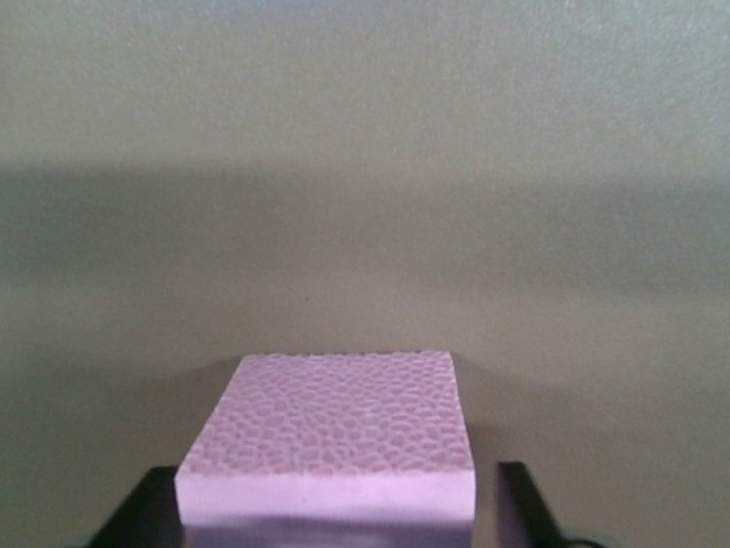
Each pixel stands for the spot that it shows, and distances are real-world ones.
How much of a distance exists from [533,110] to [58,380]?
0.157 metres

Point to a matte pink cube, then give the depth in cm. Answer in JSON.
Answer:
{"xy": [328, 481], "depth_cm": 11.7}

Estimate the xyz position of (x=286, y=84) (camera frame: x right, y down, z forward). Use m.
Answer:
(-0.020, -0.049, 0.154)

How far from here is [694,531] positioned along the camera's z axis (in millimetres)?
183

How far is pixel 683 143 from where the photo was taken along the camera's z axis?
0.152 m

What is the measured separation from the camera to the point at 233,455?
4.94 inches

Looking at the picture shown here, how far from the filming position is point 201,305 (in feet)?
0.561

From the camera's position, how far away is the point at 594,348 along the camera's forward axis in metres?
0.169

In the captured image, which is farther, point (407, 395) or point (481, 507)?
point (481, 507)

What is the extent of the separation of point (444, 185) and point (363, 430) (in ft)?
0.222

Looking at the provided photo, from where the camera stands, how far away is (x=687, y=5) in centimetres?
14.3

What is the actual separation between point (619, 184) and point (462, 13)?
61mm

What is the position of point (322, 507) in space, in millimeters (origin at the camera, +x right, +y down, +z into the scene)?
(-8, 46, 118)

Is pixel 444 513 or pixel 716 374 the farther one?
pixel 716 374

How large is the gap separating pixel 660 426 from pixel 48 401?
0.606ft

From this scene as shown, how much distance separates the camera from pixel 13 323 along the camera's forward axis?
176 millimetres

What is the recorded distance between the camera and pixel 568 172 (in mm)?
156
